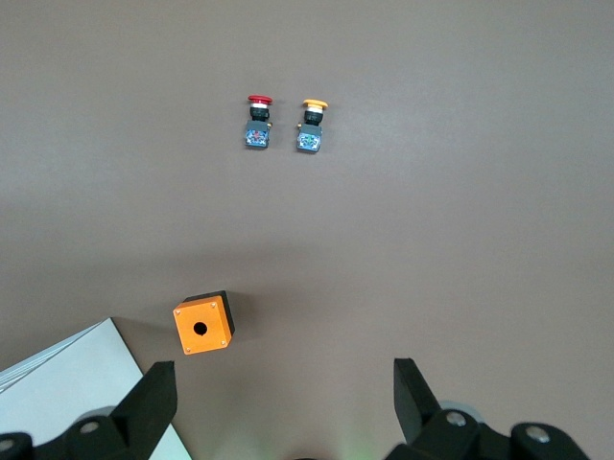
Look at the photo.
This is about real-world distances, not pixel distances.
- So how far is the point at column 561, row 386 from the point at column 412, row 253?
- Straight line: 37.4 cm.
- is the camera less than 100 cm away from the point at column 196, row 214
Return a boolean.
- true
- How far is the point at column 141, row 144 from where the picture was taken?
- Maybe 60.8 cm.
